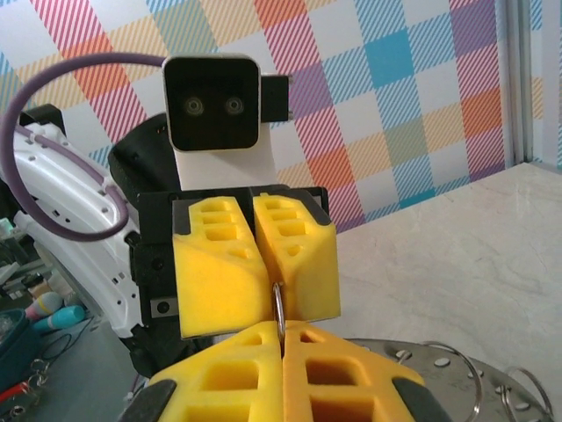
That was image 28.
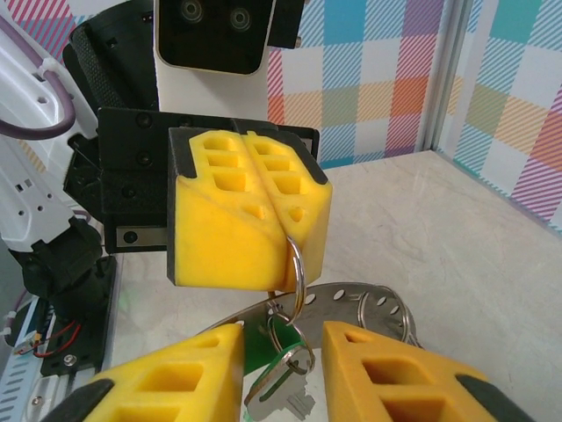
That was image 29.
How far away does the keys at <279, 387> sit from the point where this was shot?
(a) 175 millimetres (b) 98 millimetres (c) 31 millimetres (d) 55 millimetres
(b)
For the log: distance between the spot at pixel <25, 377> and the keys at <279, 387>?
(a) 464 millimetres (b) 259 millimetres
(a)
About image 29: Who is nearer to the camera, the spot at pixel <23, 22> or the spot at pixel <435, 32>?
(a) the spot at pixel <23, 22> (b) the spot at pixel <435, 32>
(a)
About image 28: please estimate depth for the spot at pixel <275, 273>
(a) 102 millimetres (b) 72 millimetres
(a)
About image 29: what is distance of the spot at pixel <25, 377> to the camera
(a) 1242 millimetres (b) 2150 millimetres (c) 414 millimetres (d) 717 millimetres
(c)
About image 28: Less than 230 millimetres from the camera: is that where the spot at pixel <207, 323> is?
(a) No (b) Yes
(b)
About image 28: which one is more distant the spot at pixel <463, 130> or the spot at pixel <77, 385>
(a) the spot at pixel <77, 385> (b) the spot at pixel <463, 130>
(b)
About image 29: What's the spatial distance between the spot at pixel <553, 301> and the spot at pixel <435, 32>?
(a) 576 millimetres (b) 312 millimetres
(a)
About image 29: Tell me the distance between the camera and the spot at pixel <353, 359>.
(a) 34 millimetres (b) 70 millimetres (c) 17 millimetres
(b)
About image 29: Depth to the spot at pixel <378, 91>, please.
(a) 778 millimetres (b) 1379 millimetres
(a)
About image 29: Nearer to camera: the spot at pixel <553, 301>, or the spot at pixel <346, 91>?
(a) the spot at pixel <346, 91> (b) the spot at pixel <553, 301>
(b)
